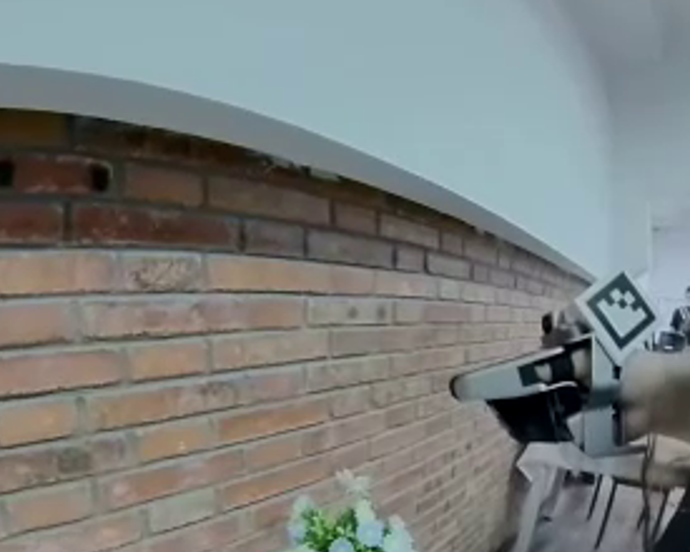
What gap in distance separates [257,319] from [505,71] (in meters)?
0.943

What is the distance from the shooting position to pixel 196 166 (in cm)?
51.8

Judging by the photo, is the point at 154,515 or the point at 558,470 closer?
the point at 154,515

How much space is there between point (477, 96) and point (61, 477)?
104.0cm

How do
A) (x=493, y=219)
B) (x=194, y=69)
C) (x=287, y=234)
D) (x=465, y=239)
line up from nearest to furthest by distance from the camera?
1. (x=194, y=69)
2. (x=287, y=234)
3. (x=493, y=219)
4. (x=465, y=239)

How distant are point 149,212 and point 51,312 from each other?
180mm

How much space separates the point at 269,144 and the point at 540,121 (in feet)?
3.461

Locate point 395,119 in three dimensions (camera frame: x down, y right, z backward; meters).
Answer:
(-0.246, 0.081, -0.613)

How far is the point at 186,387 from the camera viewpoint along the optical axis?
479 mm

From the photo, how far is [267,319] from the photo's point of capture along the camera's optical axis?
1.931 feet

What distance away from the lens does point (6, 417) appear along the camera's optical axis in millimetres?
303

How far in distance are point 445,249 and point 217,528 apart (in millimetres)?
824

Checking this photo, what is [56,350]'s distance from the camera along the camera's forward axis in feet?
1.180

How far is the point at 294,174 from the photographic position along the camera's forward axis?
0.646 m

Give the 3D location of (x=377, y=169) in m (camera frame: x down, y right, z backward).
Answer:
(-0.169, 0.053, -0.625)

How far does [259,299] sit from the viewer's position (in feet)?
1.909

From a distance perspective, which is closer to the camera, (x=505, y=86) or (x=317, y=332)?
(x=317, y=332)

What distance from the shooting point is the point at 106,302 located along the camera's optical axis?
0.412 m

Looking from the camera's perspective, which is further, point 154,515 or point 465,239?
point 465,239

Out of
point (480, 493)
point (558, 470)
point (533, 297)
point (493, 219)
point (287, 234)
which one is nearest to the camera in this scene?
point (287, 234)

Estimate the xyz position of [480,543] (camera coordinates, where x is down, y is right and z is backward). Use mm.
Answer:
(1070, 624, -1323)

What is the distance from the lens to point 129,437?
408 mm

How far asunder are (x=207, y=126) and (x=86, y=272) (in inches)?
8.99
